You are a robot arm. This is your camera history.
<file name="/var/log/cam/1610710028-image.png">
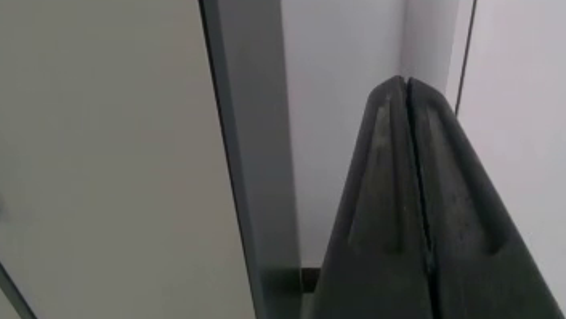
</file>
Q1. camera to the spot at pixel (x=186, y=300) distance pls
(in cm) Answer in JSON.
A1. {"answer_cm": 64.1}

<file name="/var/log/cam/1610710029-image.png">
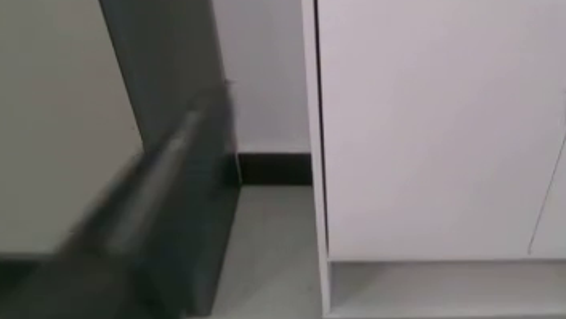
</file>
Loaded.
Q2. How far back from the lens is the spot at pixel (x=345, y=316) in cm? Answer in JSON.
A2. {"answer_cm": 76.6}

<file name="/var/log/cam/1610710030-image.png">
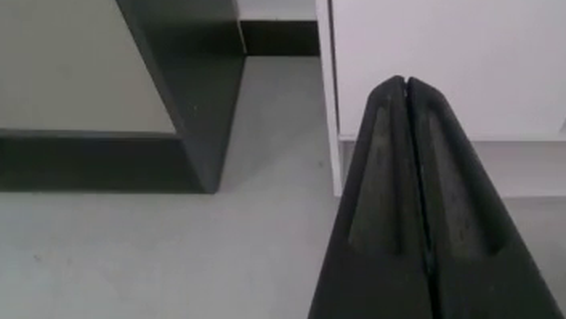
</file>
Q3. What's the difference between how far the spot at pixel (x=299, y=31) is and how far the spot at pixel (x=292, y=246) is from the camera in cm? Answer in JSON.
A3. {"answer_cm": 15.1}

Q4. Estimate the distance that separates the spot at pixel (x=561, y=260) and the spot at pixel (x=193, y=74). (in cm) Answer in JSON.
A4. {"answer_cm": 53.4}

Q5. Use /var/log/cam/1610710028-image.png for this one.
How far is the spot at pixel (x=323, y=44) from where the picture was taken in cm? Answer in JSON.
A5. {"answer_cm": 71.7}

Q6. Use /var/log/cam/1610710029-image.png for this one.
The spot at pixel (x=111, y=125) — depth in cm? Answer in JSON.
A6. {"answer_cm": 59.5}

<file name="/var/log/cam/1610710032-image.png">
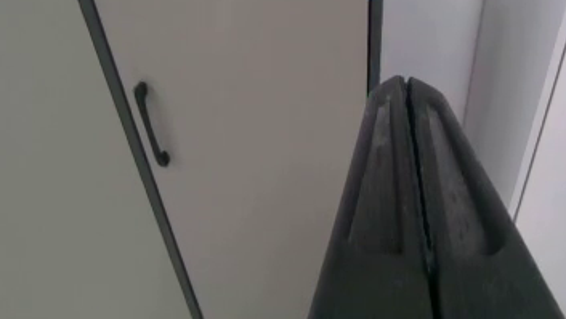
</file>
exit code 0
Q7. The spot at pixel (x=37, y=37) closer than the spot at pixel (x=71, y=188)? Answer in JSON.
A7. {"answer": true}

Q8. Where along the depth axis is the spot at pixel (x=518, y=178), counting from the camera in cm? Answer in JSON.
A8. {"answer_cm": 61.3}

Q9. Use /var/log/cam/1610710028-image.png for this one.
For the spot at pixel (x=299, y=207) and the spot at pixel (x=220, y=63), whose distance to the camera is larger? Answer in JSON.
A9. {"answer": "spot at pixel (x=299, y=207)"}

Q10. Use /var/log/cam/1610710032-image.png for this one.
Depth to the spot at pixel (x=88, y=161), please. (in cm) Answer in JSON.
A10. {"answer_cm": 68.5}

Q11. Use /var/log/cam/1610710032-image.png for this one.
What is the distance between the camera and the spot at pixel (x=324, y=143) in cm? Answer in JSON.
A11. {"answer_cm": 62.1}

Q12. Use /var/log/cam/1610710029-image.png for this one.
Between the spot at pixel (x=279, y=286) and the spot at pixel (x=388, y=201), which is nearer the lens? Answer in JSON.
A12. {"answer": "spot at pixel (x=388, y=201)"}

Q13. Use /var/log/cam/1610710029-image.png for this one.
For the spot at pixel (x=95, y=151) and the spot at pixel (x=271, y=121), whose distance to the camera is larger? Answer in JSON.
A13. {"answer": "spot at pixel (x=271, y=121)"}

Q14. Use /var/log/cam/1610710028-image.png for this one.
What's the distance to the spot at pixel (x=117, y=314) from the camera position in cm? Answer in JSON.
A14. {"answer_cm": 67.1}

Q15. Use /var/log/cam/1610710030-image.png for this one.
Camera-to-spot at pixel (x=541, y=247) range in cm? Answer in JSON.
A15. {"answer_cm": 65.0}

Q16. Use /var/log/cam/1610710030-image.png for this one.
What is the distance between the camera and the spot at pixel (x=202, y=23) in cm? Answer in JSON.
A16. {"answer_cm": 69.4}

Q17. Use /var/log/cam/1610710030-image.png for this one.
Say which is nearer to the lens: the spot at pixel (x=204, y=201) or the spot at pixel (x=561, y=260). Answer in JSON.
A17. {"answer": "spot at pixel (x=561, y=260)"}

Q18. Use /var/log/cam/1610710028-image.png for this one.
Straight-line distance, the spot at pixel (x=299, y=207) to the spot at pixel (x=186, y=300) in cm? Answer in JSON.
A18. {"answer_cm": 34.9}

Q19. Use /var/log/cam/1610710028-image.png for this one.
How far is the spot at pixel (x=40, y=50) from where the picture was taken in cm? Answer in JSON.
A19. {"answer_cm": 43.6}

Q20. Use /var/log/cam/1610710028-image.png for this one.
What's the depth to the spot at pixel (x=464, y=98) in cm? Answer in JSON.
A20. {"answer_cm": 39.9}

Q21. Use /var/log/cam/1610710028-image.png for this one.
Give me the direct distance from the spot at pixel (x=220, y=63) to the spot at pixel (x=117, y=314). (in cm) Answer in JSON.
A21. {"answer_cm": 38.6}

